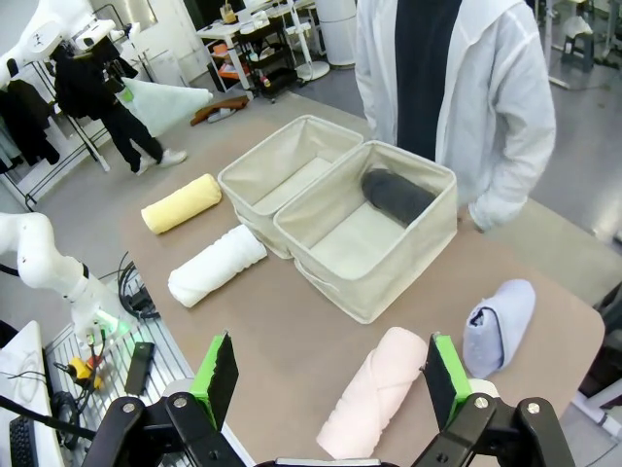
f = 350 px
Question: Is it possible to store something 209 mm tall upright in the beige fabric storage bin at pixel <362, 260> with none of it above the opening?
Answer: no

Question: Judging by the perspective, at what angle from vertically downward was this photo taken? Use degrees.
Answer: 42°

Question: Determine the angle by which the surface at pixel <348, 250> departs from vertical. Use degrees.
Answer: 89°

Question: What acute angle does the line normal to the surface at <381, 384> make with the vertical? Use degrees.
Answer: 8°

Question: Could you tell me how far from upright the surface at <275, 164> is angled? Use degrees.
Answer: 4°

